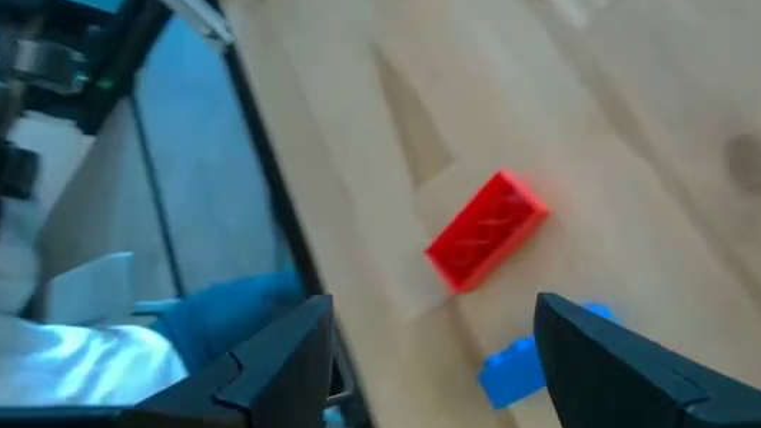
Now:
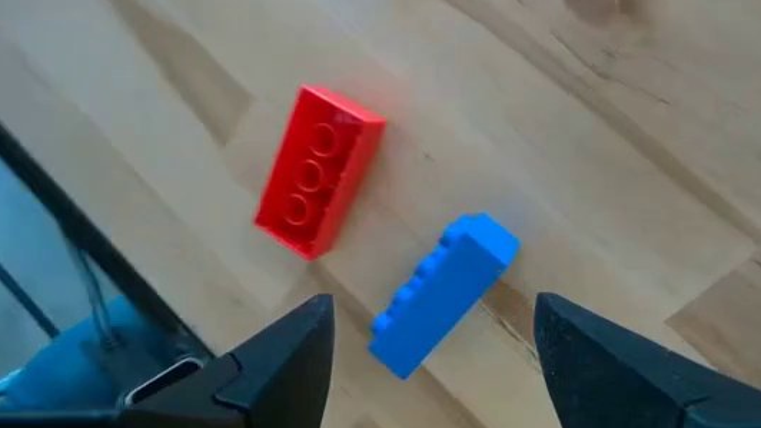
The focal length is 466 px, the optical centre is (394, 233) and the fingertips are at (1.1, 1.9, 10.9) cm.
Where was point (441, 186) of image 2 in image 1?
[577, 273]
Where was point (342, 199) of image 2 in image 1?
[497, 257]
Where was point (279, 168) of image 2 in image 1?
[459, 220]
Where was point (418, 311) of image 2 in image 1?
[527, 361]
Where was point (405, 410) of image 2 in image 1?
out of view
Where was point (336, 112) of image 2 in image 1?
[516, 194]
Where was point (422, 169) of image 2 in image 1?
[566, 254]
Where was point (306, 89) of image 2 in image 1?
[501, 172]
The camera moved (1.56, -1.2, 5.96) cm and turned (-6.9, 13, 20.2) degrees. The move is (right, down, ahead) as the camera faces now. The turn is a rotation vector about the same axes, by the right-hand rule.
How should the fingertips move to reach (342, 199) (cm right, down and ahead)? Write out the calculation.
Same point in image 1: (497, 257)
Lens distortion: small
With the camera's turn undone = (497, 257) rotated by (6.9, -13, -20.2) degrees = (384, 184)
Shift in x = 384 − 342 = 42 px
Pixels from centre = 384 − 394 = -10 px
Depth = (focal length × move right − pixels from centre × move ahead) / shift = (466 × 1.56 − (-10) × 5.96) / 42 = (726.96 − (-59.6)) / 42 = 786.56 / 42 = 18.7 cm
Right of the camera = (x − centre x) × depth / focal length = (342 − 394) × 18.7 / 466 = -2.1 cm
Down from the camera = (y − centre y) × depth / focal length = (199 − 233) × 18.7 / 466 = -1.4 cm
Offset = (right, down, depth) − fingertips = (-2.1, -1.4, 18.7) − (1.1, 1.9, 10.9) = (-3.2, -3.3, 7.8) cm
If I closed now, would that point be between the fingertips? no
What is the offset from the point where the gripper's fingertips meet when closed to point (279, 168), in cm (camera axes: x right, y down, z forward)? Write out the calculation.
Same point in image 1: (459, 220)
Lens distortion: small
With the camera's turn undone = (459, 220) rotated by (6.9, -13, -20.2) degrees = (336, 161)
Shift in x = 336 − 279 = 57 px
Pixels from centre = 336 − 394 = -58 px
Depth = (focal length × move right − pixels from centre × move ahead) / shift = (466 × 1.56 − (-58) × 5.96) / 57 = (726.96 − (-345.68)) / 57 = 1072.64 / 57 = 18.8 cm
Right of the camera = (x − centre x) × depth / focal length = (279 − 394) × 18.8 / 466 = -4.6 cm
Down from the camera = (y − centre y) × depth / focal length = (168 − 233) × 18.8 / 466 = -2.6 cm
Offset = (right, down, depth) − fingertips = (-4.6, -2.6, 18.8) − (1.1, 1.9, 10.9) = (-5.7, -4.5, 7.9) cm
If I closed now, would that point be between the fingertips? no
